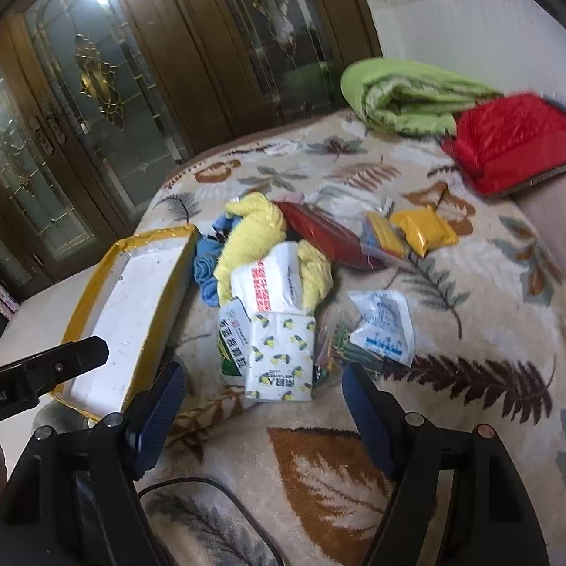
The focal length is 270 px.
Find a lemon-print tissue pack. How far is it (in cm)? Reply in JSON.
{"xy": [282, 357], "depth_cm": 20.7}
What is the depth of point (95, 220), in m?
1.303
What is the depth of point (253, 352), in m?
0.209
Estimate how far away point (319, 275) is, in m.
0.251
